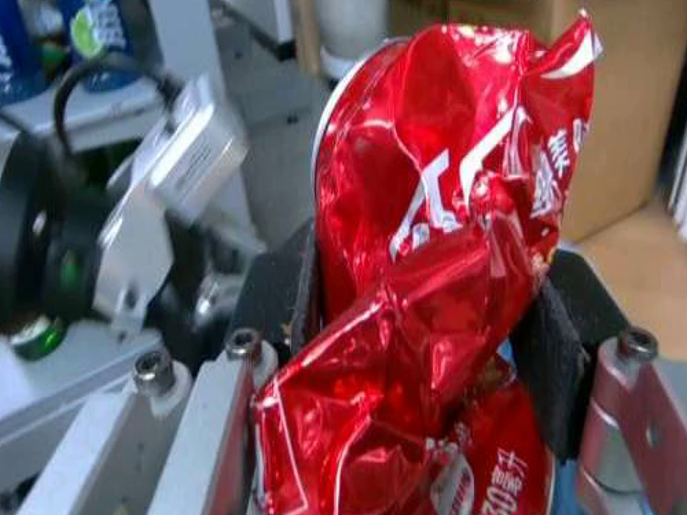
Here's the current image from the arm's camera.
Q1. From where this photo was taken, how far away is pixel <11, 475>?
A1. 58.7cm or so.

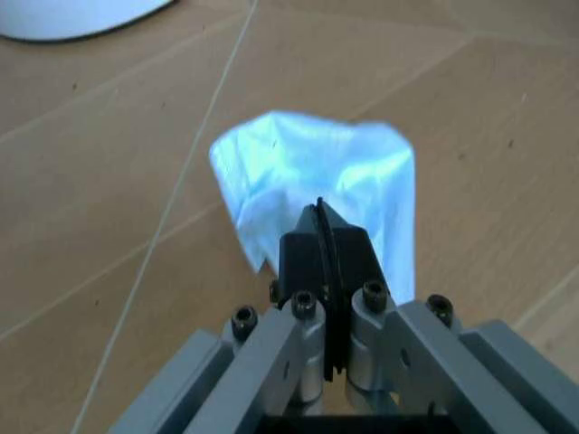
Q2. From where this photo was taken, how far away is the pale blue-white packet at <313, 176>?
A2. 14.6cm or so.

